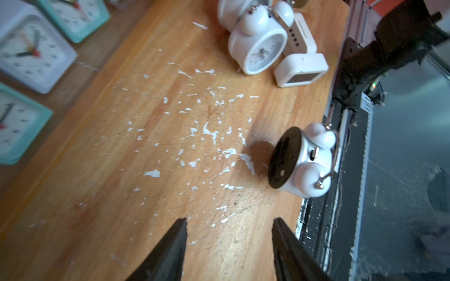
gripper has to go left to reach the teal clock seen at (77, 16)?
yes
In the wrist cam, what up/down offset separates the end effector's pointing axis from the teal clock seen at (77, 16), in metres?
up 0.122 m
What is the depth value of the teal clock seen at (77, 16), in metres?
0.187 m
